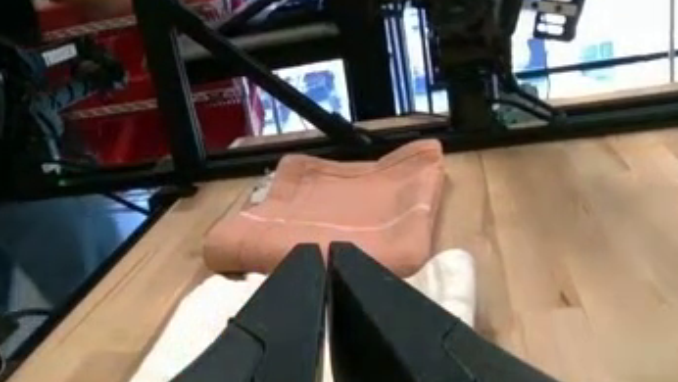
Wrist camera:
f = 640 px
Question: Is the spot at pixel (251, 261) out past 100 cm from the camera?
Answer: no

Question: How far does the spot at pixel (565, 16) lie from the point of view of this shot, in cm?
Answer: 57.4

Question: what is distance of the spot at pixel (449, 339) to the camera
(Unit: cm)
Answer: 7.3

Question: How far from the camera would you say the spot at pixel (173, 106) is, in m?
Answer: 0.766

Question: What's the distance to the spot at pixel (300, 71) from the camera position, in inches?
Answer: 45.3

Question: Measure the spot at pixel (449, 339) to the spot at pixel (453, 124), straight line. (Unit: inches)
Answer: 27.9

